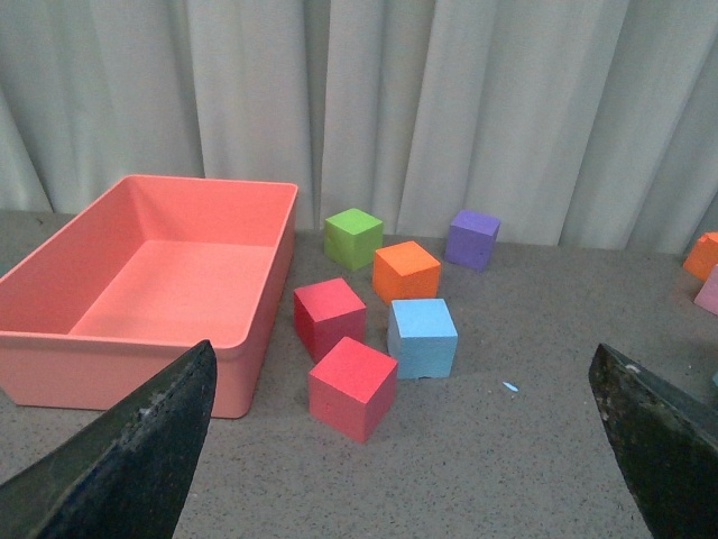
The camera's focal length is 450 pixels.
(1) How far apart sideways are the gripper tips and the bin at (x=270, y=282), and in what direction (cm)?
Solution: Left 9.8 centimetres
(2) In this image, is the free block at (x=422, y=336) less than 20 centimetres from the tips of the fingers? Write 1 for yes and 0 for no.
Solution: 0
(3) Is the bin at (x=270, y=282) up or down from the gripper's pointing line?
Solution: Down
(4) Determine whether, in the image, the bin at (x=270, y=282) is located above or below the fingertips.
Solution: Above
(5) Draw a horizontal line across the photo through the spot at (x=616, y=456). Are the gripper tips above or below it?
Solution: Above
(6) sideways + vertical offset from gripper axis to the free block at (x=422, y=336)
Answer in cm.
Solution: Right 5.5 centimetres, down 20.3 centimetres
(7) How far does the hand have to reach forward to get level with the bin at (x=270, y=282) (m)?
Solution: 0.321 metres
